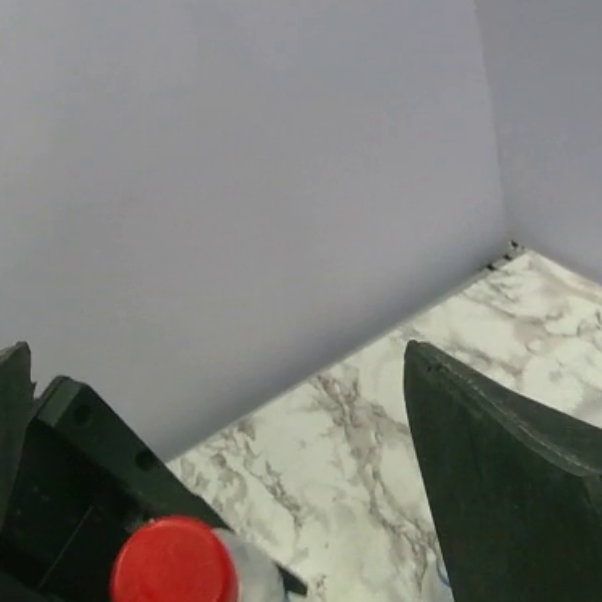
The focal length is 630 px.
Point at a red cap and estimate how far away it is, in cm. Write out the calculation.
Location: (176, 578)
Opposite edges: (111, 585), (237, 585)
Size in the image = 237 − 111 = 126 px
Actual size ≈ 3.4 cm
Depth = focal length × actual size / size in the image = 630 × 3.4 / 126 = 17.0 cm
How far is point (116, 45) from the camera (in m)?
0.614
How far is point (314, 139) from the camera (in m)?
0.744
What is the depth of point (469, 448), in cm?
10.4
